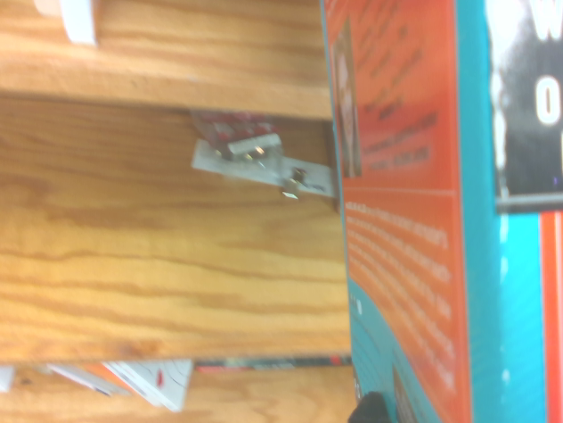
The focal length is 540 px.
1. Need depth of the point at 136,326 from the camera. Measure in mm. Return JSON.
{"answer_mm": 532}
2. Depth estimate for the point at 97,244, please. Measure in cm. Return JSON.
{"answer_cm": 57.5}
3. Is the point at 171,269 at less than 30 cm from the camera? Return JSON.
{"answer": false}
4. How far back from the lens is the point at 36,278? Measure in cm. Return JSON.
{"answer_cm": 53.8}
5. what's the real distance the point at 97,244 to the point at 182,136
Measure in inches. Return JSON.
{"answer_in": 7.3}
